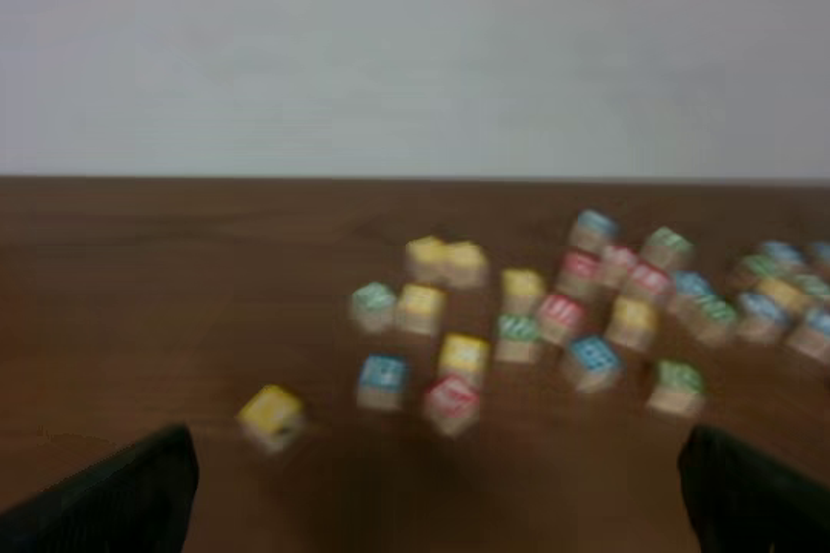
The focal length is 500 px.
[request] In a mirrored copy of this image, which would be further left, the yellow cube at pixel column 466, row 351 or the wooden cube at pixel column 271, row 420?
[reply] the yellow cube
[request] Seen from the reverse side of a transparent slide of this photo, which side of the blue-faced cube at pixel column 592, row 363 is the wooden cube at pixel column 271, row 420 on: left or right?
[reply] right
[request] To remove the blue-faced cube at pixel column 592, row 363 from the shot by discarding one half, left or right, which half goes?
[reply] right
